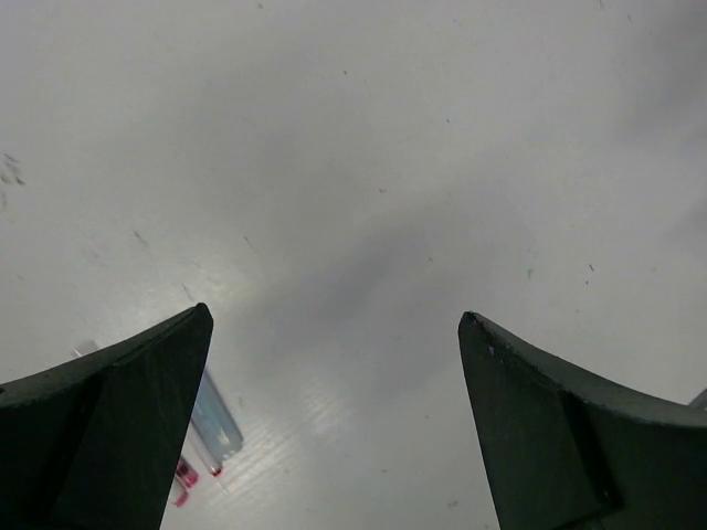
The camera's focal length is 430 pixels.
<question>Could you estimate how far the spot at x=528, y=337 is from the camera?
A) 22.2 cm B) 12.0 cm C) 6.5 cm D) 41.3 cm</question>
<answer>D) 41.3 cm</answer>
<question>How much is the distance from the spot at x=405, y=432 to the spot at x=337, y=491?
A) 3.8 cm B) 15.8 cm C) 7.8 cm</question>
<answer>C) 7.8 cm</answer>
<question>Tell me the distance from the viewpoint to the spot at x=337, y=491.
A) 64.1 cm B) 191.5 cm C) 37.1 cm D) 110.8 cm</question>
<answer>C) 37.1 cm</answer>
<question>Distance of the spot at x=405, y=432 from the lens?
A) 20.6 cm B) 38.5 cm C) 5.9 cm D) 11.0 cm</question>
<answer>B) 38.5 cm</answer>
